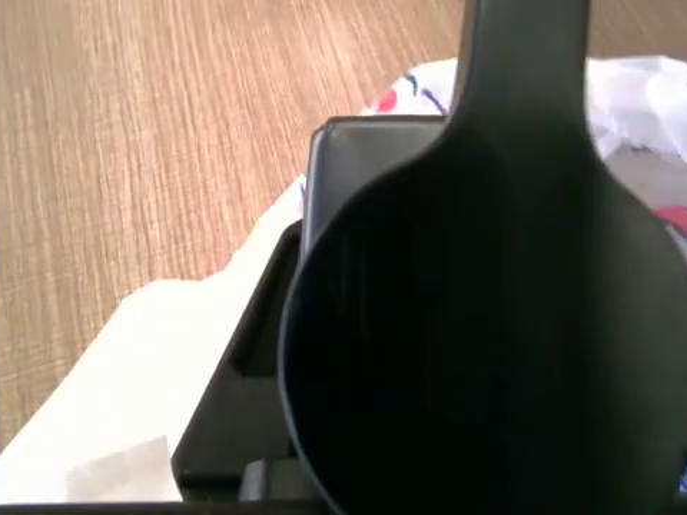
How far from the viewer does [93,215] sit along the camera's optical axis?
0.225 metres

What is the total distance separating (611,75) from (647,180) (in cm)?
5.7

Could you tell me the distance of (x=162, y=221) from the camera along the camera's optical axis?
8.76 inches

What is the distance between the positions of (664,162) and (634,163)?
0.034ft

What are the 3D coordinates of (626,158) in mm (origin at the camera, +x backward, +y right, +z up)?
(-181, 111, 39)

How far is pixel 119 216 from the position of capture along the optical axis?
22.4cm

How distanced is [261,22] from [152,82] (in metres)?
0.067

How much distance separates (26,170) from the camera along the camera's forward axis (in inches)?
9.20

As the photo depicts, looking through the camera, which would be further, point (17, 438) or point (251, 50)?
point (251, 50)

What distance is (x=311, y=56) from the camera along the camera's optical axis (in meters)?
0.247

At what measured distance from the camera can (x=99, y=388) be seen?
200 mm

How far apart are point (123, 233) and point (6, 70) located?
0.122 meters

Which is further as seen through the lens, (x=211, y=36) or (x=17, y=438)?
(x=211, y=36)

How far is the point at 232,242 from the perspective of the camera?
0.218m

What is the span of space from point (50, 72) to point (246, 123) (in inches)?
4.46

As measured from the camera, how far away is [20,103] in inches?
9.65

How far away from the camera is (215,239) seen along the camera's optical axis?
0.219m

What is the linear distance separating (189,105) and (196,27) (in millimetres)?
49

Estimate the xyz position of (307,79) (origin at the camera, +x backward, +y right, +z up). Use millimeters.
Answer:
(-243, -19, 93)

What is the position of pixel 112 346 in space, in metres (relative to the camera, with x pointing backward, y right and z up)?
(-0.204, -0.101, -0.039)
